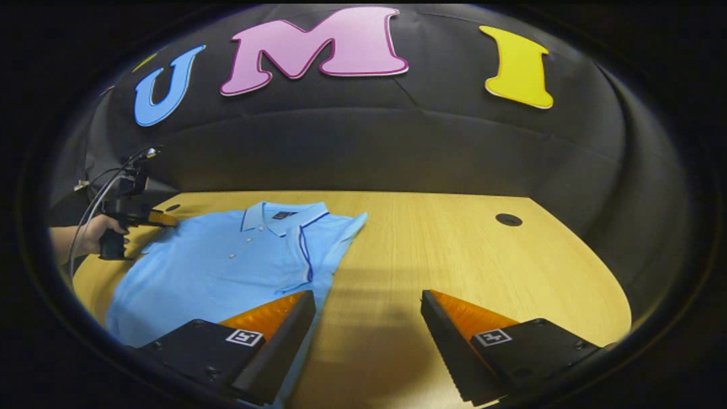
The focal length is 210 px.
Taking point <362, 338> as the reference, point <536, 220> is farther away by 18.6cm.
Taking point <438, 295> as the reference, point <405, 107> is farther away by 22.3cm.
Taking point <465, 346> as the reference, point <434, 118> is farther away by 29.8cm.
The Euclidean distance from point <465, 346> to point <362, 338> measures 12.0cm.
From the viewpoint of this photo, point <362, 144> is 42.1cm away.
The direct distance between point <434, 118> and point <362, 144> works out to 16.7cm.
